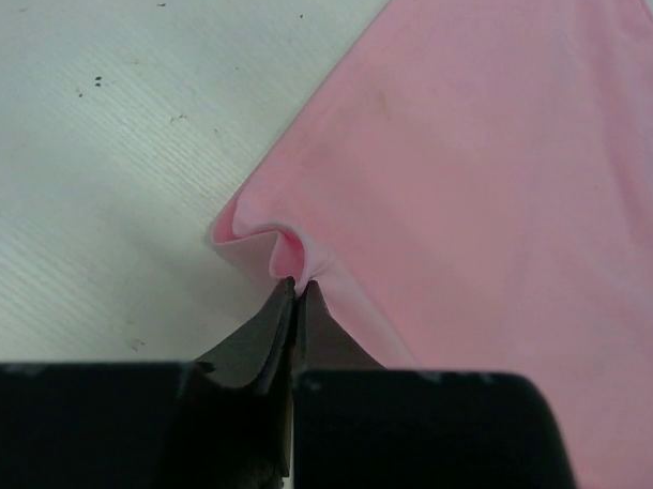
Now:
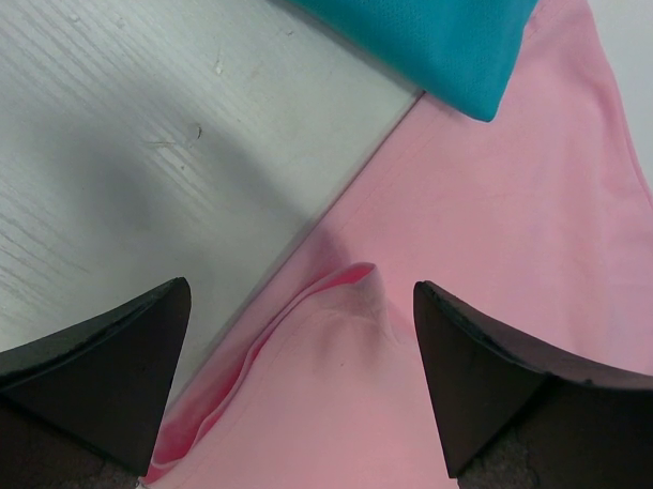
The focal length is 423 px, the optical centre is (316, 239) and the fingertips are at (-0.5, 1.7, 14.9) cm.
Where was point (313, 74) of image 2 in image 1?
out of view
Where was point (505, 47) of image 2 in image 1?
out of view
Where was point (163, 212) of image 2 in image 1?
out of view
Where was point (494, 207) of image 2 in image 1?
[522, 20]
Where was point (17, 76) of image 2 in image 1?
out of view
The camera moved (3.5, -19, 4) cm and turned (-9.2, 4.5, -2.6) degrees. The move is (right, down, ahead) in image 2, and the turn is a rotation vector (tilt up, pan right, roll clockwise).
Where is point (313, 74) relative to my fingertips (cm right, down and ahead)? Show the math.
In image 1: out of view, so can't triangulate
Estimated depth ≈ 17.5 cm
Right of the camera = (x − centre x) × depth ÷ focal length = (313 − 316) × 17.5 ÷ 423 = -0.1 cm
Down from the camera = (y − centre y) × depth ÷ focal length = (74 − 239) × 17.5 ÷ 423 = -6.8 cm
From the fingertips = (right, down, depth) − fingertips = (-0.1, -6.8, 17.5) − (-0.5, 1.7, 14.9) = (0.4, -8.5, 2.6) cm
Would the fingertips close on that exact spot? no
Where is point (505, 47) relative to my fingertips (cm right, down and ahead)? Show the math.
In image 1: out of view, so can't triangulate
Estimated depth ≈ 17.5 cm
Right of the camera = (x − centre x) × depth ÷ focal length = (505 − 316) × 17.5 ÷ 423 = 7.8 cm
Down from the camera = (y − centre y) × depth ÷ focal length = (47 − 239) × 17.5 ÷ 423 = -7.9 cm
From the fingertips = (right, down, depth) − fingertips = (7.8, -7.9, 17.5) − (-0.5, 1.7, 14.9) = (8.3, -9.6, 2.6) cm
Would the fingertips close on that exact spot? no
